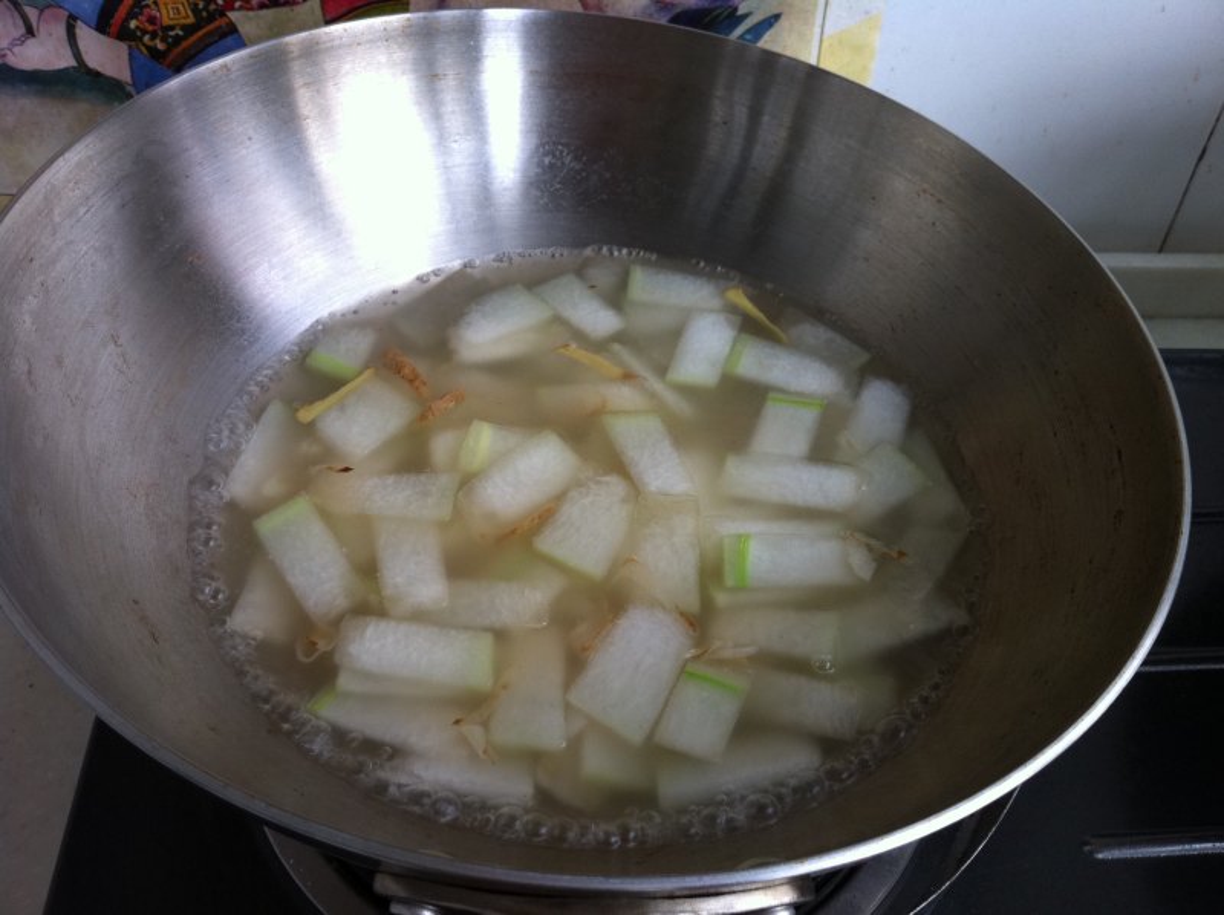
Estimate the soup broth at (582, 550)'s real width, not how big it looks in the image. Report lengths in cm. 23.5
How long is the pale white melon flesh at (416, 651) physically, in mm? 45
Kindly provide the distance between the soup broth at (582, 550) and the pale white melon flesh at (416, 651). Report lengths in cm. 5.9
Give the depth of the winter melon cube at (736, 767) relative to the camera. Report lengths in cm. 43.3
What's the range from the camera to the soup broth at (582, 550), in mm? 470
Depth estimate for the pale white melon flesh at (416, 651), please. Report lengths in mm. 448
